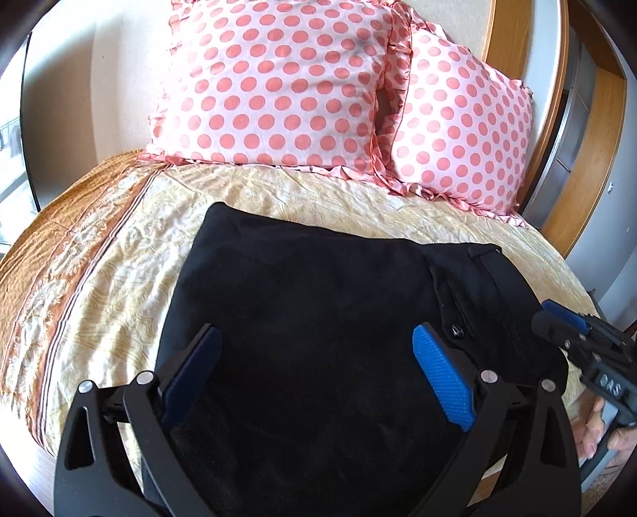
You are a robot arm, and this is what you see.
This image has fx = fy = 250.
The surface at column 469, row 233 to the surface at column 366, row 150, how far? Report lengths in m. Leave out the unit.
0.244
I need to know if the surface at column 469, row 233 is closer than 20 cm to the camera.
nope
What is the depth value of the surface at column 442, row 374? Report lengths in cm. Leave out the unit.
7.9
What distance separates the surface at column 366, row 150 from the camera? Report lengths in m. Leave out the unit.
0.428
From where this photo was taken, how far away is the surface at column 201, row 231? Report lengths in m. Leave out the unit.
0.203
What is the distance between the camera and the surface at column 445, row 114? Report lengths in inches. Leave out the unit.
14.5
